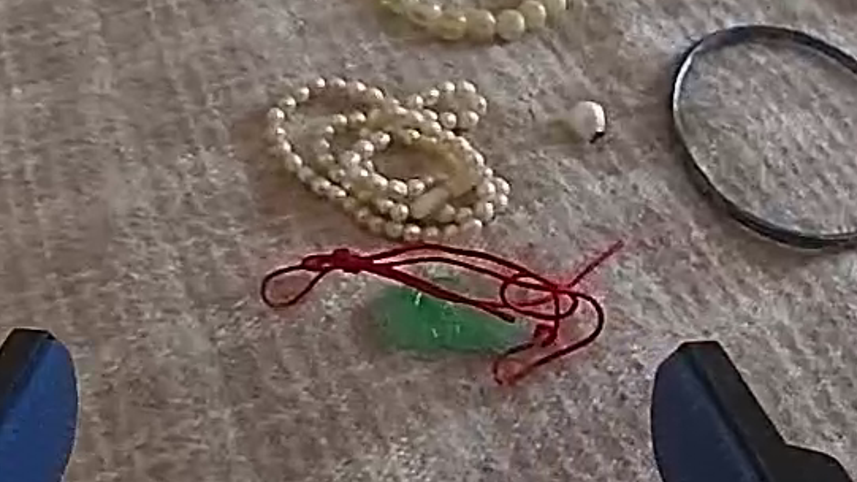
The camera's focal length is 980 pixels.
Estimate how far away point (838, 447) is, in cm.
17.2
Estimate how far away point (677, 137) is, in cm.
22.6
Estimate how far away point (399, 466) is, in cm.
17.2
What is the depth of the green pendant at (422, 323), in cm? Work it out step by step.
Actual span ≈ 2.9 cm
Endpoints: (369, 307), (508, 350)
Span in pixels = √((508 - 369)² + (350 - 307)²) = 145 px
Depth = focal length × actual span / span in pixels = 980 × 2.9 / 145 = 19.6 cm
